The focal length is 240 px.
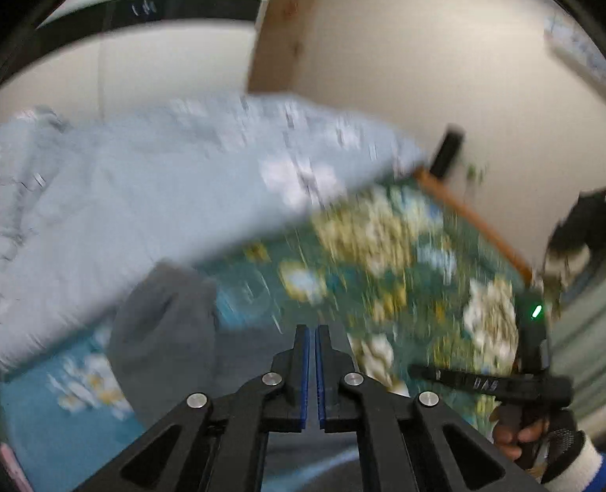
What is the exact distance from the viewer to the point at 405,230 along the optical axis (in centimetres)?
63.3

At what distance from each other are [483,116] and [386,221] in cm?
158.9

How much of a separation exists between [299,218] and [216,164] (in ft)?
0.93

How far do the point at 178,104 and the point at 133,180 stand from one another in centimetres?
82.8

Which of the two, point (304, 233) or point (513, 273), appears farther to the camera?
point (513, 273)

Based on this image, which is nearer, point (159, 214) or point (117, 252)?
point (117, 252)

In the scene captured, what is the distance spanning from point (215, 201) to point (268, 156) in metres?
0.25

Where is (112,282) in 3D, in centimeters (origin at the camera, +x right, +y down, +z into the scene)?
(-30.7, 5.0, 29.9)

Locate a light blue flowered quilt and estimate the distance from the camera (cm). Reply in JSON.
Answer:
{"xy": [146, 179], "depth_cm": 50.7}

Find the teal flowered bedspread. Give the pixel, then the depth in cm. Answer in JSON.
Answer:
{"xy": [383, 266], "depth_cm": 50.5}

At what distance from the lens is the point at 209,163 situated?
0.59 metres

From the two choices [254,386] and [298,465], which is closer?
[254,386]

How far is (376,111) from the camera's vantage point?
190.6cm

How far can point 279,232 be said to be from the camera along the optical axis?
19.63 inches

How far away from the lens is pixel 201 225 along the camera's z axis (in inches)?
16.75

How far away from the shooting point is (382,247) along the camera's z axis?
55.3 centimetres

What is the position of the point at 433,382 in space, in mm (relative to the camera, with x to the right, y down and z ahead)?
(221, 225, 317)

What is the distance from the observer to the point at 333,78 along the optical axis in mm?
2041

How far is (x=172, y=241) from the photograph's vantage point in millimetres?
386

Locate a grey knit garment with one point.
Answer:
[162,337]
